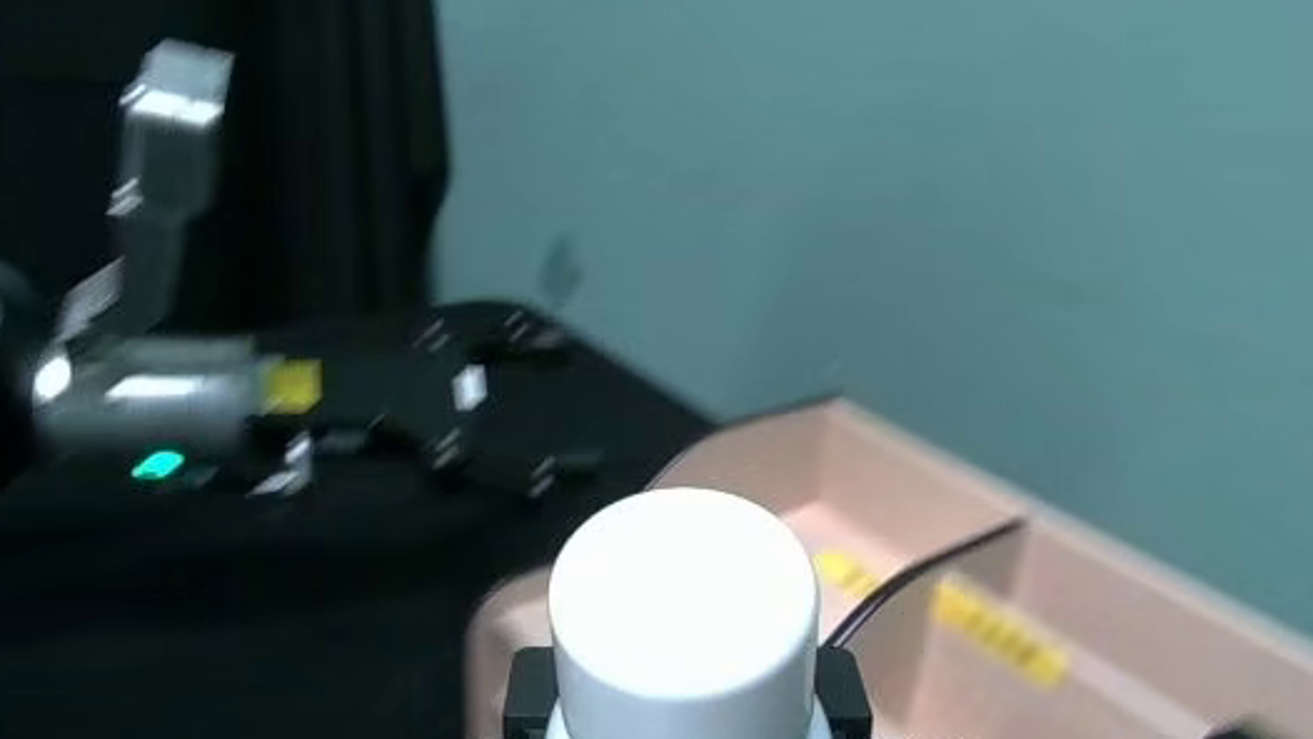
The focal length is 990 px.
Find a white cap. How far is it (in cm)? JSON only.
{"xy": [685, 587], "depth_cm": 12.4}
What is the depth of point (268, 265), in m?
1.045
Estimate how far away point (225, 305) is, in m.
1.010
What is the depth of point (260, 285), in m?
1.042
